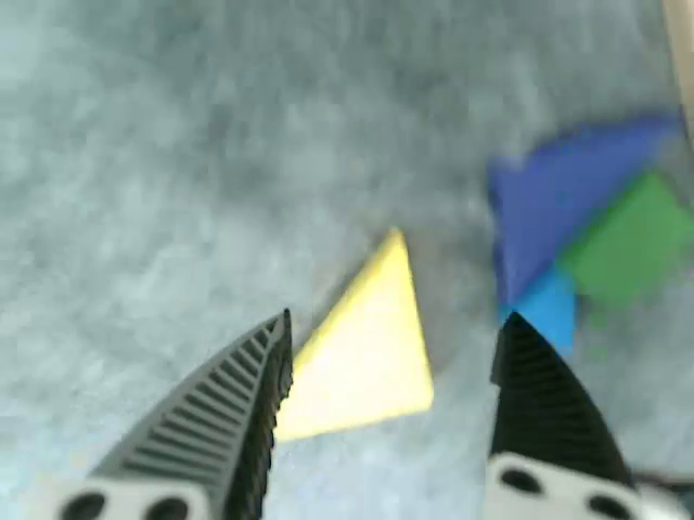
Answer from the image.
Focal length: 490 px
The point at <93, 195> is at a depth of 12.8 cm.
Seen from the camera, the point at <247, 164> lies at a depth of 12.7 cm.
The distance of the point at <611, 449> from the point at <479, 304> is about 8.4 cm.
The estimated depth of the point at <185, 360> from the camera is 16.1 cm.
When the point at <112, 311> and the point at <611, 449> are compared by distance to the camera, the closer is the point at <611, 449>.
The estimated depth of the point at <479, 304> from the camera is 16.4 cm.
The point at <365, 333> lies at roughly 15.8 cm from the camera.
